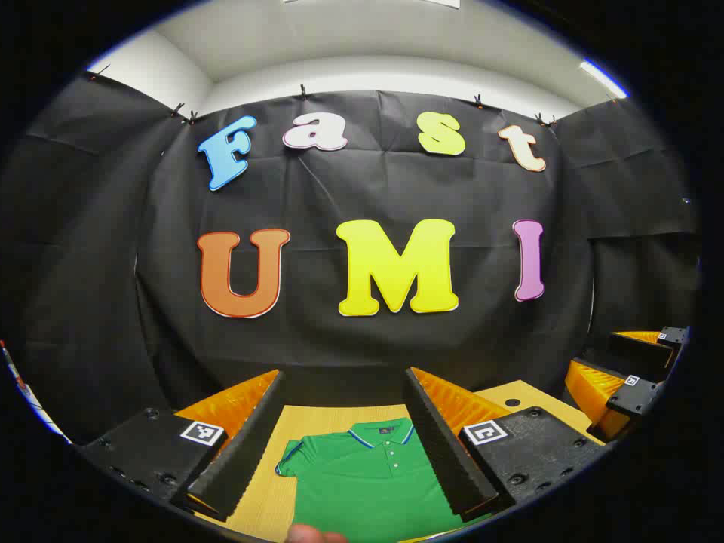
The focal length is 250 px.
How far is the spot at (330,371) from where the picture was taken?
a) 60.4 centimeters b) 128.1 centimeters
a

Can you tell me which is farther away, the spot at (339,442) or the spot at (351,392)?
a) the spot at (339,442) b) the spot at (351,392)
b

Between the spot at (342,388) and the spot at (339,442), how far is it?
a) 19.7 centimeters b) 10.0 centimeters
a

I need to know: is the spot at (453,311) over 89 centimeters from the camera?
a) No b) Yes
a

Tell me the distance from the viewpoint to the spot at (197,323).
a) 267.8 centimeters b) 161.1 centimeters c) 58.2 centimeters d) 96.8 centimeters
c

